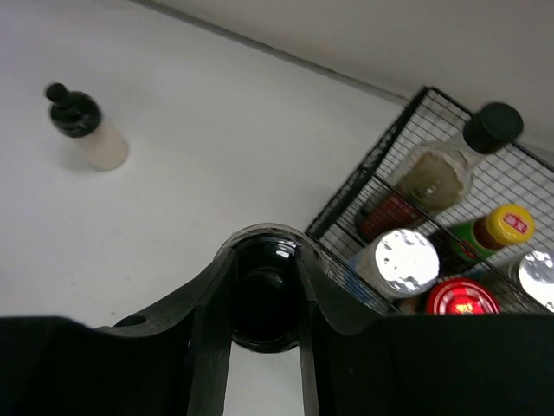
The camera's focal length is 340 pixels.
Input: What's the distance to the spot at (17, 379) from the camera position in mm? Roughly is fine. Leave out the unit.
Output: 30
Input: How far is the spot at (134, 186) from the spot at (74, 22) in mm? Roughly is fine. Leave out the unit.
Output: 367
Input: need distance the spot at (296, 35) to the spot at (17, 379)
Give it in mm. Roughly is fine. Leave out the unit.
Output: 634
